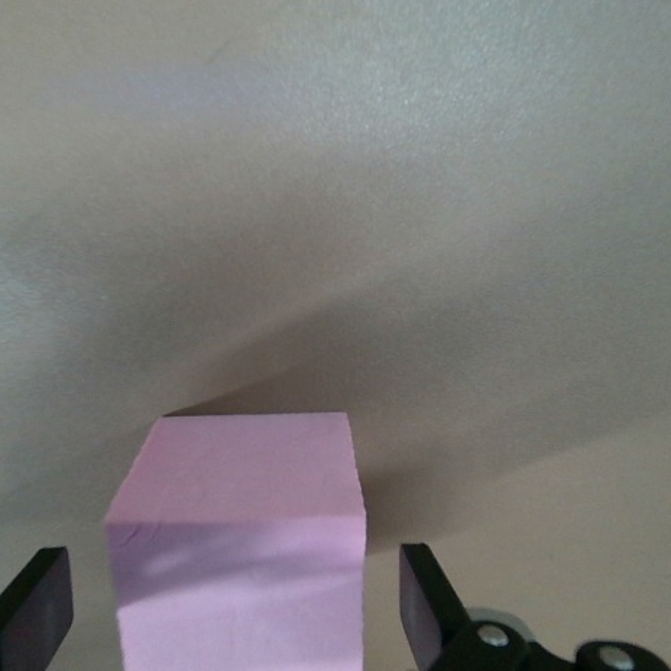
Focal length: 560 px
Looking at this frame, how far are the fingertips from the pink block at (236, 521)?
4.1 cm.
